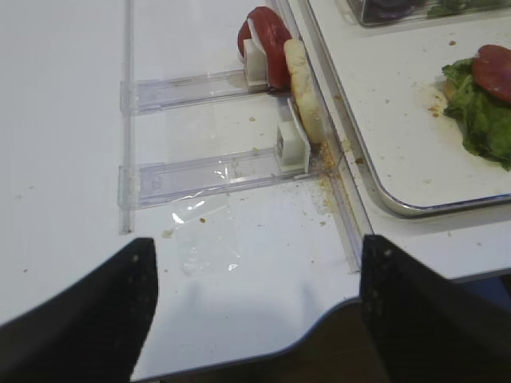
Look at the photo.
Operator: Compute the x-y correction (end-effector frame, no approach) needed to point the gripper at the tomato slice seen at (492,65). [centimetres] Just the number. Positive means left and up.
Robot: [-20.3, +3.2]
Operator: how far is the tomato slice seen at (492,65) in front of gripper along the direction its pointing
[centimetres] Just the number.
Robot: 24.3
